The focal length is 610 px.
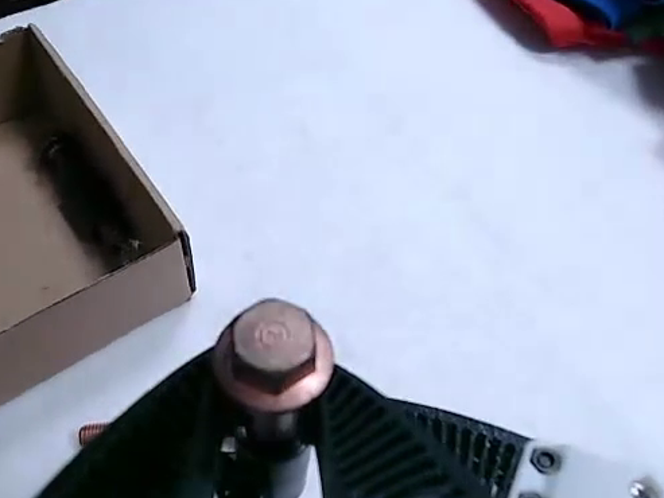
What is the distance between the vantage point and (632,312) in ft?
1.025

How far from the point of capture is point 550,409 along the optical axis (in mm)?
279

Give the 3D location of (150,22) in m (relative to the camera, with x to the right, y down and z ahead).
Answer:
(-0.116, -0.145, 0.389)

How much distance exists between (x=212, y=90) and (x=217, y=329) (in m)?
0.156

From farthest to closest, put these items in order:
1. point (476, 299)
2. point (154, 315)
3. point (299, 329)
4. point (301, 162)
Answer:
point (301, 162) > point (476, 299) > point (154, 315) > point (299, 329)

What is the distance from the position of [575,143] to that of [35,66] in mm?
307

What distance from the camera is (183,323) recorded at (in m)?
0.281

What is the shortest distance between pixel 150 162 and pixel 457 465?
0.903 feet

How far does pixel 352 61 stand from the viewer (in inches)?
15.36

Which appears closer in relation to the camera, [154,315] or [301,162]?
[154,315]

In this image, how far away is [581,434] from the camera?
275mm

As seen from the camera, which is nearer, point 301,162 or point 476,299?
point 476,299

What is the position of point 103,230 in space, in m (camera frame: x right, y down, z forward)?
(-0.110, -0.009, 0.288)

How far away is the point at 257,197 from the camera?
32.5 centimetres

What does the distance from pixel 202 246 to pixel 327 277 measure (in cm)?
6.5

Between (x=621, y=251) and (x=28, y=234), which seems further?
(x=621, y=251)

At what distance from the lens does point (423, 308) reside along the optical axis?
299 millimetres

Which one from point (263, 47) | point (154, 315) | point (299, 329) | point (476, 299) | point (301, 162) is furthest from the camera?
point (263, 47)

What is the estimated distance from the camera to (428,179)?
345mm

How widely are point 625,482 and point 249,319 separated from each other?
0.269 ft

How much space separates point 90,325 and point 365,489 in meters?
0.189

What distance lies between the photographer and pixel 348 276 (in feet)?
0.999

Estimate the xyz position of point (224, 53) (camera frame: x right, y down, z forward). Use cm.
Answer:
(-6.7, -12.2, 38.1)
